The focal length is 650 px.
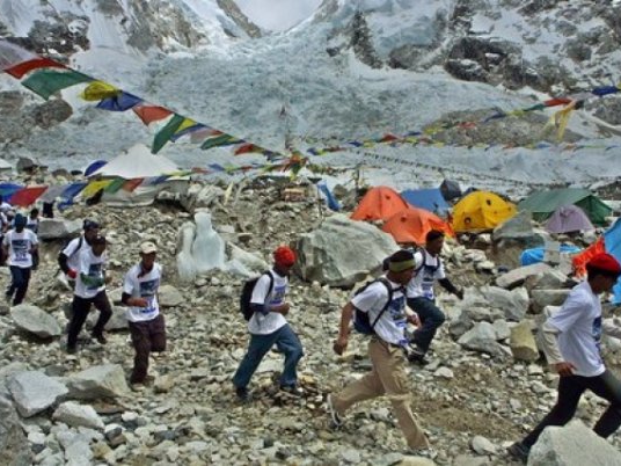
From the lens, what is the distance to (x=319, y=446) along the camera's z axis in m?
4.34

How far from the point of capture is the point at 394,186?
2579cm

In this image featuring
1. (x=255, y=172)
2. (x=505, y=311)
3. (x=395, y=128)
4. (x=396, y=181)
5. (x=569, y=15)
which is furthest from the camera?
(x=569, y=15)

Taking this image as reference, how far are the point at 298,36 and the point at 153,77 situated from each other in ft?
47.2

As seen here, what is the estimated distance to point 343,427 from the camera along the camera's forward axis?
4.67 meters

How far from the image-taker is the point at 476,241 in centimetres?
1363

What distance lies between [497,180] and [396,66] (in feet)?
59.2

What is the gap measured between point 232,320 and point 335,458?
12.1 ft

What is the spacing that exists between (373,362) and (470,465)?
895 mm

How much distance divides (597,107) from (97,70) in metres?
32.7

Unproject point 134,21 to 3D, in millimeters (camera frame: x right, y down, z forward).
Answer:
(-12882, -15525, 47833)

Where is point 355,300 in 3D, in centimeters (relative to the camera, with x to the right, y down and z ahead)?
(30, 46, 435)

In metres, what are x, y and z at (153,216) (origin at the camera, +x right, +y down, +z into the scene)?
(-3.05, -0.33, 12.67)

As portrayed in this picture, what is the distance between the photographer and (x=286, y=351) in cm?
516

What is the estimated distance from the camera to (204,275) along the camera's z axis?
920 cm

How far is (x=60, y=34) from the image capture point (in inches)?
1746

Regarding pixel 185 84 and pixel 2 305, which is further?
pixel 185 84

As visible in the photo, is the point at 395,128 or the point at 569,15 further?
the point at 569,15

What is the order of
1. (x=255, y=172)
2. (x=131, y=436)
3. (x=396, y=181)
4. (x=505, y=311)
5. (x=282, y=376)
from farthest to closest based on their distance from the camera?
(x=396, y=181) → (x=255, y=172) → (x=505, y=311) → (x=282, y=376) → (x=131, y=436)

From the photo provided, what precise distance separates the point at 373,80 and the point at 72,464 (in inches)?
1721

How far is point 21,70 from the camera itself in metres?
6.15

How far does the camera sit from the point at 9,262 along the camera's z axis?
823 cm

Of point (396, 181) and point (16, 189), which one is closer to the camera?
point (16, 189)
